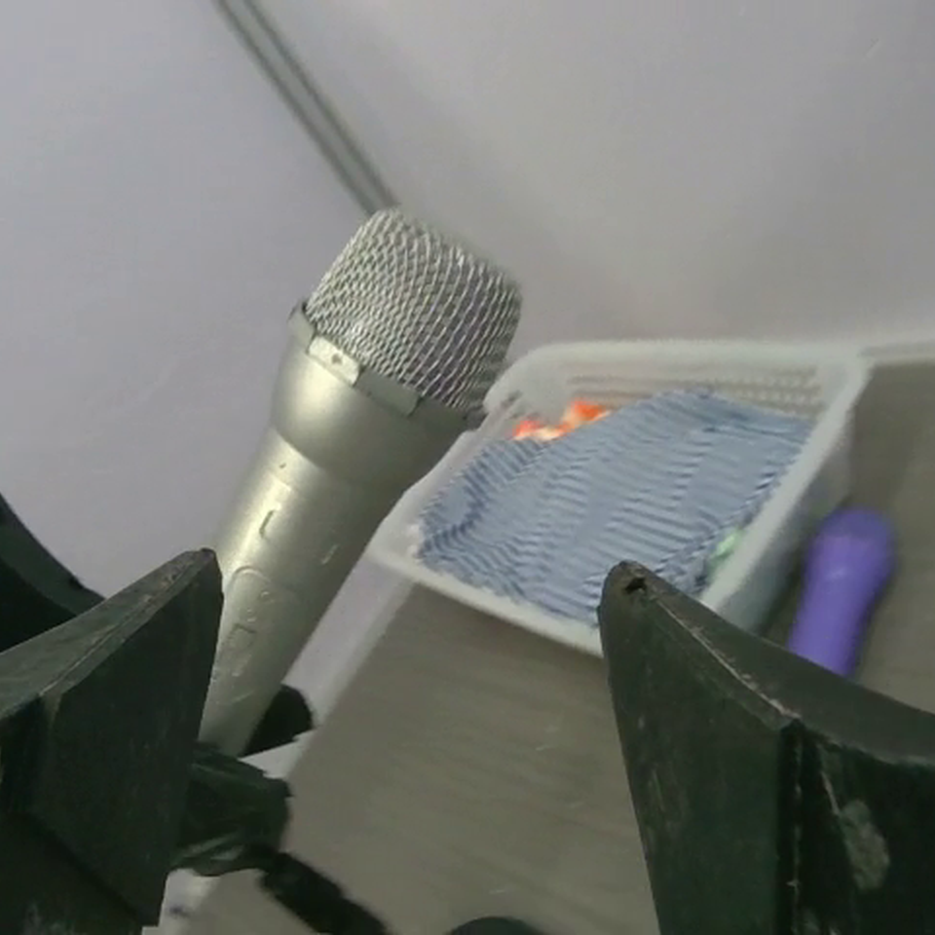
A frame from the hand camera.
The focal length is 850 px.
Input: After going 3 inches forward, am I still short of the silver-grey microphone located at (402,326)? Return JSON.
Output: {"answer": false}
